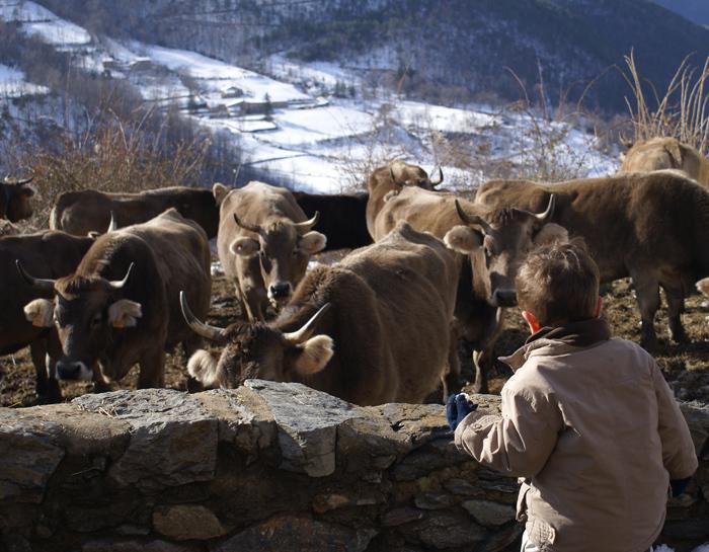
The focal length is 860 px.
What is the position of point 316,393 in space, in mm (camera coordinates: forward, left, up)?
(4234, 187, -577)

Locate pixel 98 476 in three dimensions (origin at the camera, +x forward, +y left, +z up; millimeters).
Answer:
(3424, 1016, -796)

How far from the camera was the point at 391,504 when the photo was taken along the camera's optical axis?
12.7ft

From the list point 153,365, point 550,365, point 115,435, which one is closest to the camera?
point 550,365

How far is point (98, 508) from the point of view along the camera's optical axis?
343 cm

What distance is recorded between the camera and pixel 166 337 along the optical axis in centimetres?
733

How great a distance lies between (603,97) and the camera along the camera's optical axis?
63531 millimetres

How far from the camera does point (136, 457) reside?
3441 millimetres

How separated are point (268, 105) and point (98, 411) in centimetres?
7774

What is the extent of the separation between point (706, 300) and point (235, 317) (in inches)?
218

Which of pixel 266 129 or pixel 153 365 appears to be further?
pixel 266 129

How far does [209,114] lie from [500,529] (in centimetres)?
6565

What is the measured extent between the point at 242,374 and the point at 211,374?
0.78ft

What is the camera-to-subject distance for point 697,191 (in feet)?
27.5

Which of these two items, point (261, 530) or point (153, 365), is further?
point (153, 365)

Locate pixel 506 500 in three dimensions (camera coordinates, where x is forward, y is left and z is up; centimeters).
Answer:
(398, -70, -104)

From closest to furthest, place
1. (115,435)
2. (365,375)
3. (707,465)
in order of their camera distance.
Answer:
(115,435), (707,465), (365,375)

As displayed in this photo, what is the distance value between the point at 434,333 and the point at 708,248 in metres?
3.36

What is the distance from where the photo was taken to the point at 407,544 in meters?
3.90

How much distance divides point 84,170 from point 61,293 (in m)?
9.48

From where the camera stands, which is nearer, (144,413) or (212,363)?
(144,413)

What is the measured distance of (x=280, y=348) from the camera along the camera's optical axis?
492cm

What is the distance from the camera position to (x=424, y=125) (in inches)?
1459
